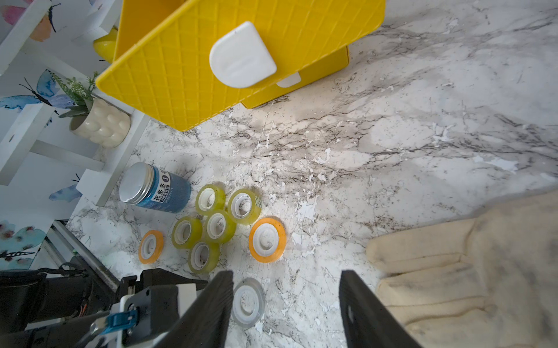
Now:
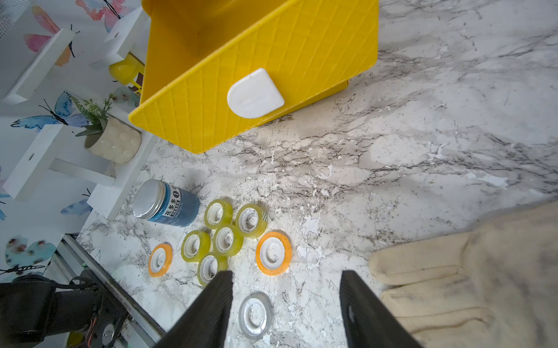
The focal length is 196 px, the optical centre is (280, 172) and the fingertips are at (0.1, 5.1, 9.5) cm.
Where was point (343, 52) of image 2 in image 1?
[347, 5]
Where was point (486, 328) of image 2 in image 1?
[488, 318]
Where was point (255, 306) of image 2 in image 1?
[247, 293]
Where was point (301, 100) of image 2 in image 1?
[297, 69]
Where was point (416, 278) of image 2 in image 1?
[415, 266]
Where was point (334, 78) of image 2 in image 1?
[334, 41]
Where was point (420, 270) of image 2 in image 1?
[420, 258]
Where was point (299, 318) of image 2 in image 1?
[292, 306]
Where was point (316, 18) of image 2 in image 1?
out of view
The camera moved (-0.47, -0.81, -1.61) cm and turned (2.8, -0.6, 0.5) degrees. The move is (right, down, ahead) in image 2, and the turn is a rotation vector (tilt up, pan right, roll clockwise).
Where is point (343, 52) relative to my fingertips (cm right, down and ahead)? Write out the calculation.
Same point in image 1: (347, 5)
Lens distortion: small
With the camera's turn undone = (347, 5) rotated by (-2.8, 0.6, -0.5) degrees = (345, 20)
Parallax in y = 20 − 52 = -32 px
Pixels from centre = 20 − 172 = -152 px
Depth = (focal length × move down − pixels from centre × move ahead) ÷ parallax = (196 × (-0.81) − (-152) × (-1.61)) ÷ (-32) = (-158.76 − 244.72) ÷ (-32) = -403.48 ÷ (-32) = 12.6 cm
Right of the camera ≈ 4.1 cm
Down from the camera ≈ -7.2 cm
From the fingertips = (right, down, depth) − fingertips = (4.1, -7.2, 12.6) − (0.1, 5.1, 9.5) = (4.0, -12.3, 3.1) cm
Between the fingers? no
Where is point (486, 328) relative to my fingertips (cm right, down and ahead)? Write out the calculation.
Same point in image 1: (488, 318)
Lens distortion: small
With the camera's turn undone = (488, 318) rotated by (-2.8, 0.6, -0.5) degrees = (502, 333)
Parallax in x = 502 − 486 = 16 px
Pixels from centre = 502 − 280 = 222 px
Depth = (focal length × move right − pixels from centre × move ahead) ÷ parallax = (196 × (-0.47) − 222 × (-1.61)) ÷ 16 = (-92.12 − (-357.42)) ÷ 16 = 265.3 ÷ 16 = 16.6 cm
Right of the camera ≈ 17.5 cm
Down from the camera ≈ 12.4 cm
From the fingertips = (right, down, depth) − fingertips = (17.5, 12.4, 16.6) − (0.1, 5.1, 9.5) = (17.4, 7.3, 7.1) cm
Between the fingers? no
